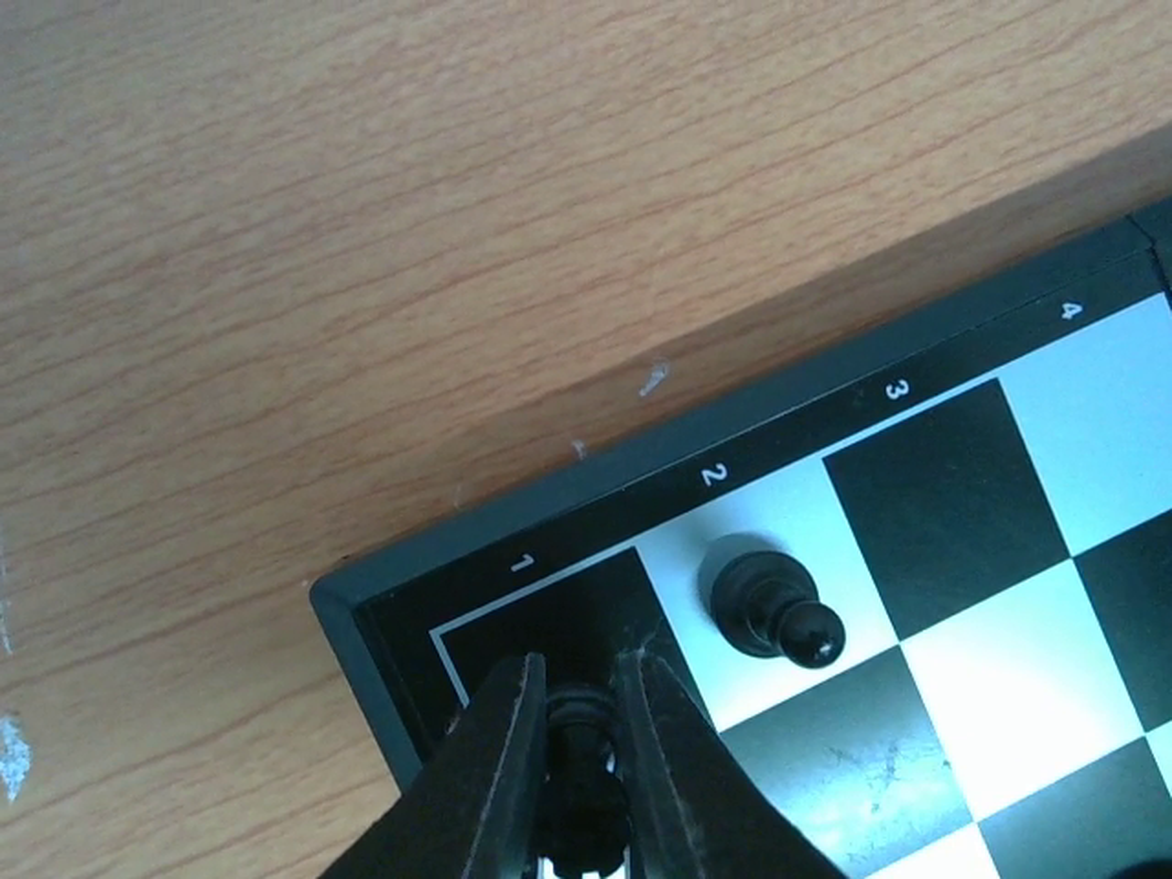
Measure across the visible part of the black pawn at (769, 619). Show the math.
Real size ≈ 1.5 cm
Edges: (731, 645), (816, 588)
Apparent size = √((816 − 731)² + (645 − 588)²) = 102 px
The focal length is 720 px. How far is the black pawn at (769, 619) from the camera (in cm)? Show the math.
Distance from the camera = focal length × real size ÷ apparent size = 720 × 1.5 ÷ 102 = 10.6 cm
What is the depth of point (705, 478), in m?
0.108
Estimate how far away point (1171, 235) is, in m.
0.113
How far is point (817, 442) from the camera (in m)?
0.109
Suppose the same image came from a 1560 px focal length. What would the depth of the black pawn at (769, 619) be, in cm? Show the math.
Distance from the camera = focal length × real size ÷ apparent size = 1560 × 1.5 ÷ 102 = 22.9 cm
